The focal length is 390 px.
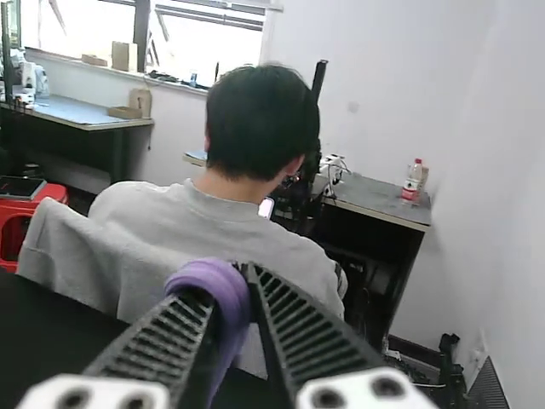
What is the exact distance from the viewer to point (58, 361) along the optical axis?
54.4 centimetres

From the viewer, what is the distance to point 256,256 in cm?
62.4

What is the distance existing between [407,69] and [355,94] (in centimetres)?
25.2

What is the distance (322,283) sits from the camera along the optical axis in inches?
26.33

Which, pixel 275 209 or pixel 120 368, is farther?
pixel 275 209

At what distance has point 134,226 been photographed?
638mm

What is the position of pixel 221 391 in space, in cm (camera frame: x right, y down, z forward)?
(-6.3, 26.9, 54.3)

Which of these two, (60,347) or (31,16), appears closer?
(60,347)

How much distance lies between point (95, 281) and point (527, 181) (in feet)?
4.98

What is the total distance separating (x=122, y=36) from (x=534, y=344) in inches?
95.45

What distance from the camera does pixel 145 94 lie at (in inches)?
86.50

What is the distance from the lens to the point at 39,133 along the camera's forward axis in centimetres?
238.0

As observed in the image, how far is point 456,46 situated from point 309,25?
2.192ft

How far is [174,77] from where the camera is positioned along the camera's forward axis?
219.3 cm

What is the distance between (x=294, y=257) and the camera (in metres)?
0.65

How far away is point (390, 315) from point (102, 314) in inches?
61.52

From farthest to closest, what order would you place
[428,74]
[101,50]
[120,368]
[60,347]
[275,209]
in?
[101,50], [428,74], [275,209], [60,347], [120,368]

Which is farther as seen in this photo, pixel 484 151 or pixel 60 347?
pixel 484 151

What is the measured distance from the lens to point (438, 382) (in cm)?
161.0

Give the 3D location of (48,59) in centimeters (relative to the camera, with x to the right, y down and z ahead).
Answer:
(-137.4, -89.0, 243.6)

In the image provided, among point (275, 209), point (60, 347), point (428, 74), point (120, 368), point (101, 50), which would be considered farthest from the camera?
point (101, 50)

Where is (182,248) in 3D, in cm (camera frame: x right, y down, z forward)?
(-13.5, 7.8, 61.9)

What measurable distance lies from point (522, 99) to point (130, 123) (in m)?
1.84
